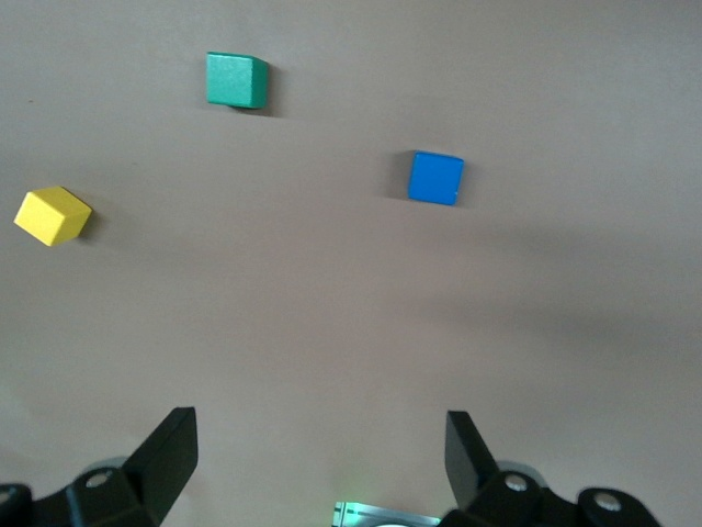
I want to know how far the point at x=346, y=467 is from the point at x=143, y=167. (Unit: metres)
0.512m
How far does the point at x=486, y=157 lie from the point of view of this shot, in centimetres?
It's about 48.3cm away.
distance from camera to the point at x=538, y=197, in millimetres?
492mm.
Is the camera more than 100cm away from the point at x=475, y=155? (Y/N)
N
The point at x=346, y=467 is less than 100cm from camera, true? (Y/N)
Y
